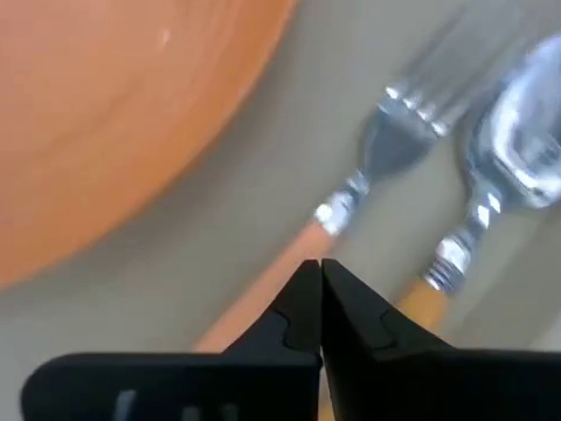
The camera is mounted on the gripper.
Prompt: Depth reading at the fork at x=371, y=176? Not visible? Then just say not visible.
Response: 138 mm

